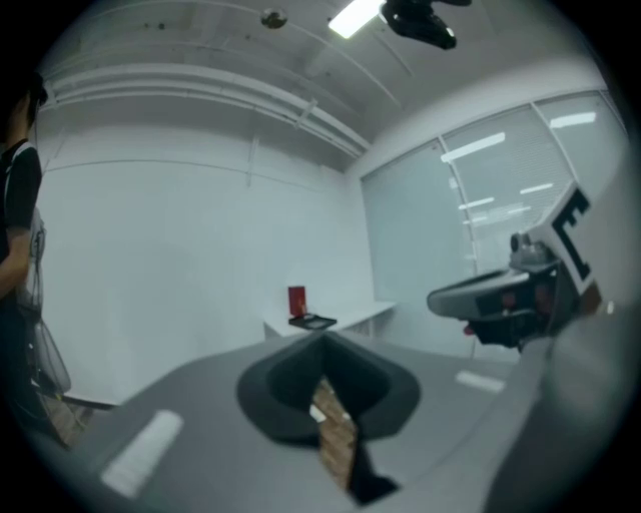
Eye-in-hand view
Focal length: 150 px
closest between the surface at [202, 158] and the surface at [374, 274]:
the surface at [202, 158]
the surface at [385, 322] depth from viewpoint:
1.60 m
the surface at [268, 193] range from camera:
1.39 m
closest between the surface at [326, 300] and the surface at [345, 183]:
the surface at [326, 300]
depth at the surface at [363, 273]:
1.85 m
